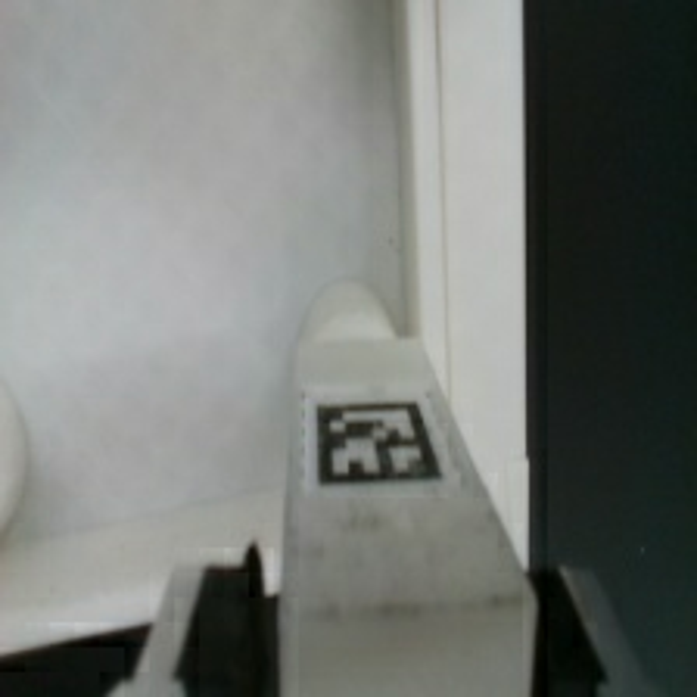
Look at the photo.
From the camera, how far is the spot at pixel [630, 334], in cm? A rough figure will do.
16

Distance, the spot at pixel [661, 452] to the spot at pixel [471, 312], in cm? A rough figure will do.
9

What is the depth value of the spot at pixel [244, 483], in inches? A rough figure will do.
6

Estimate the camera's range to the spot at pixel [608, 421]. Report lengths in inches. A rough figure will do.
7

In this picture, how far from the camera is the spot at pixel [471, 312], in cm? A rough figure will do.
13

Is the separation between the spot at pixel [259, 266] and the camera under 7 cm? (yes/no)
no

